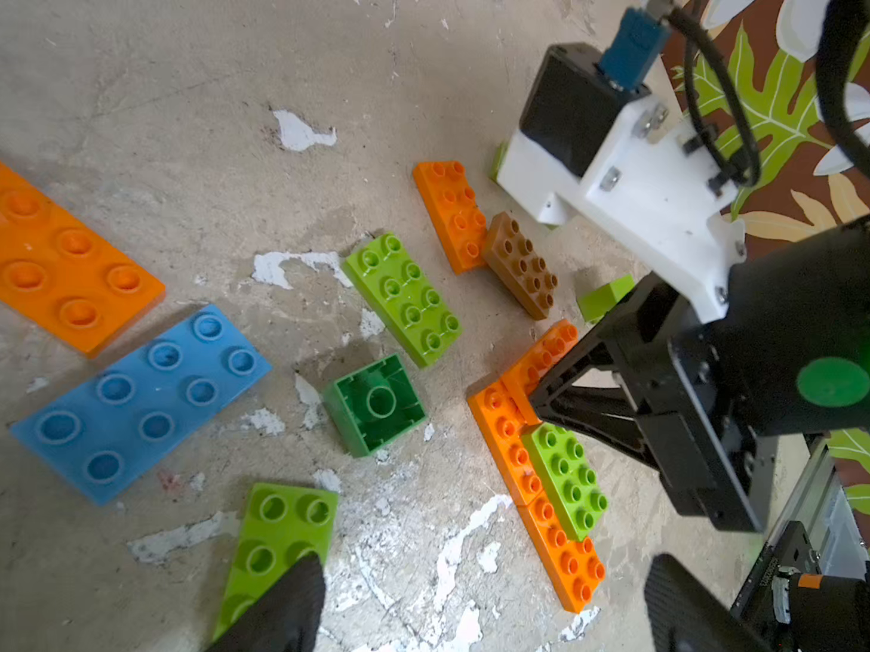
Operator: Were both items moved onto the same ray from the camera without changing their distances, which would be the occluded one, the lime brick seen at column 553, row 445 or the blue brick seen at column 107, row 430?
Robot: The lime brick
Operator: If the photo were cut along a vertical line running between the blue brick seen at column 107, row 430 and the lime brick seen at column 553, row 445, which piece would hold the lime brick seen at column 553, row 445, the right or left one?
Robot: Right
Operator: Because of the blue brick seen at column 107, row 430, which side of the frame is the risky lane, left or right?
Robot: Left
